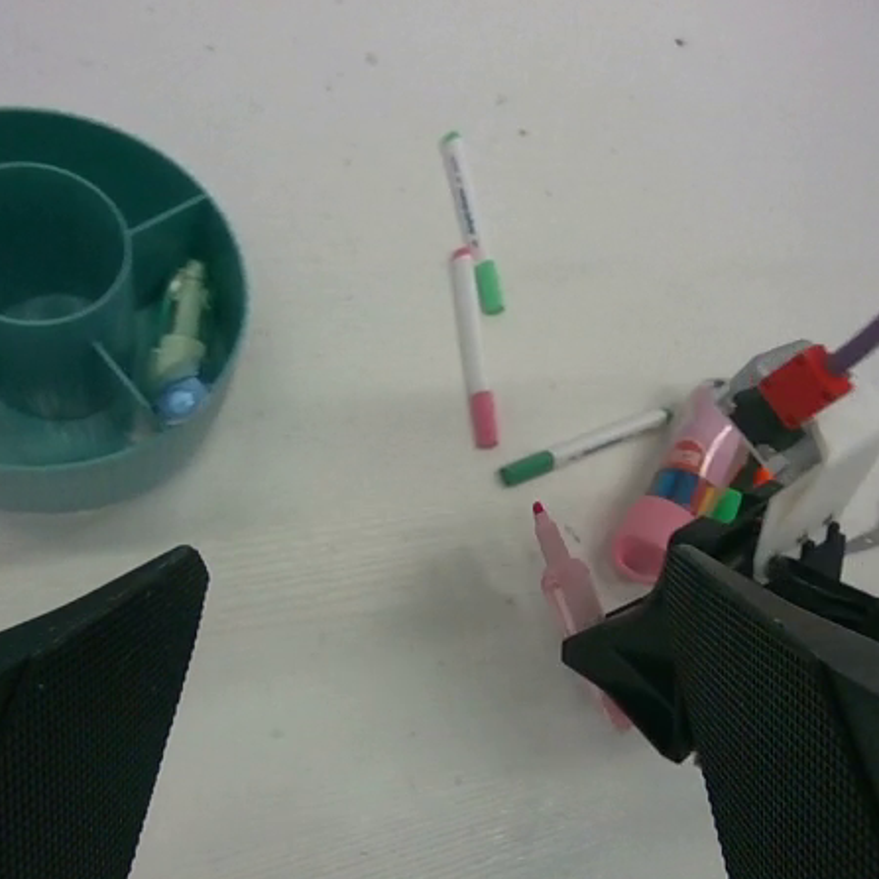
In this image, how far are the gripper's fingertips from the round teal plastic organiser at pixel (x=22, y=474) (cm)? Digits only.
18.9

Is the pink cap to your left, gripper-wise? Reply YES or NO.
NO

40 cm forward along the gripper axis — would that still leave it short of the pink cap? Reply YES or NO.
NO

